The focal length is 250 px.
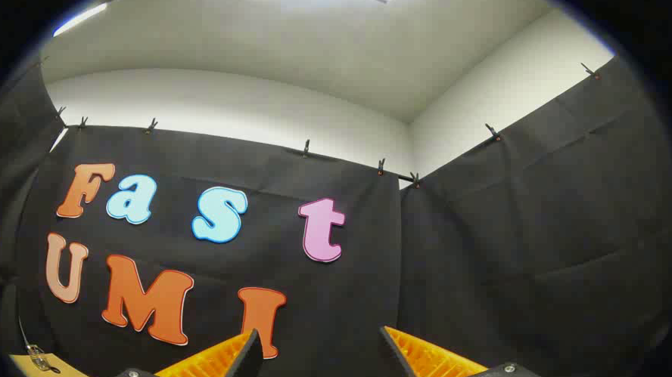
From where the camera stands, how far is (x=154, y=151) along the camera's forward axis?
91.3 cm

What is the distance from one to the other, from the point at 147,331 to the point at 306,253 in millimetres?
653

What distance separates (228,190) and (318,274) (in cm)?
48.8

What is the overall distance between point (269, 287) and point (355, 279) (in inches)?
11.74

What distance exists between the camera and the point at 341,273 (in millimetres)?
794

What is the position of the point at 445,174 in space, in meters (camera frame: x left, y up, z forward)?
(-0.482, 0.082, 1.000)

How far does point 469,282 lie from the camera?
2.085 feet

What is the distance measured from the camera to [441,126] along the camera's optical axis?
2.061 metres

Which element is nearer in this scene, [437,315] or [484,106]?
[437,315]

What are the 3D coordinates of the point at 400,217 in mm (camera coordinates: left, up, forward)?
(-281, -134, 1016)

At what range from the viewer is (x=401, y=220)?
1096 millimetres

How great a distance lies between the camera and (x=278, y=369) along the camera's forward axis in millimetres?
550

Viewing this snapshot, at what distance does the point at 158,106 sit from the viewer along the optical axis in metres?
1.804

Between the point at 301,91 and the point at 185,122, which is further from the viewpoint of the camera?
the point at 301,91

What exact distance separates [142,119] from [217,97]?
790 millimetres

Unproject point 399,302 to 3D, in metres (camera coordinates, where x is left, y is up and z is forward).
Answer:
(-0.241, -0.463, 0.776)

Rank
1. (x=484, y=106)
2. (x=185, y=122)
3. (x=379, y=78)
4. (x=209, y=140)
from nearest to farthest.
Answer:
(x=209, y=140) < (x=484, y=106) < (x=185, y=122) < (x=379, y=78)

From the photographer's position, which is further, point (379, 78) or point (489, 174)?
point (379, 78)

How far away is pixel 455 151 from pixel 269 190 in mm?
1523

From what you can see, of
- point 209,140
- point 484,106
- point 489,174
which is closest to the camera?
point 489,174

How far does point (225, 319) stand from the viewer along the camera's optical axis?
23.35 inches

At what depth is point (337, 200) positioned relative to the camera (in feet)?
3.199

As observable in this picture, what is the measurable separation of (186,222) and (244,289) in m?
0.341
